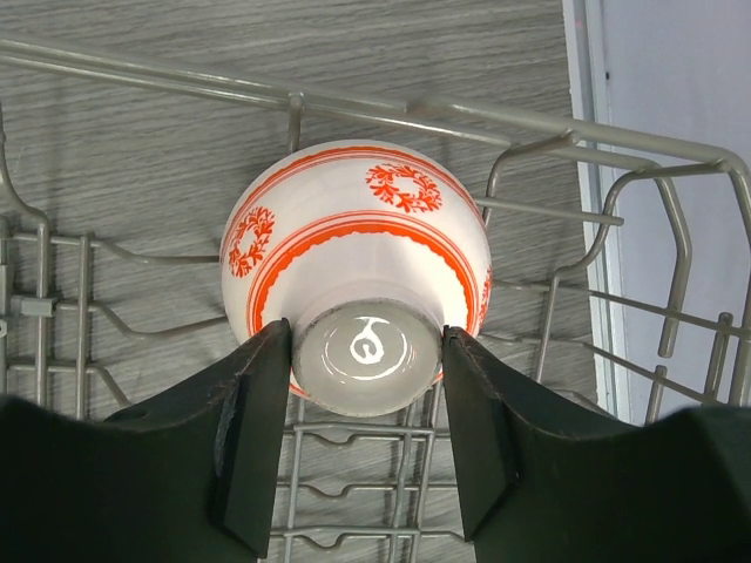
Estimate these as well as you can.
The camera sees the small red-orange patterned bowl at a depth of 135 millimetres.
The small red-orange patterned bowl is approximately 82 millimetres in width.
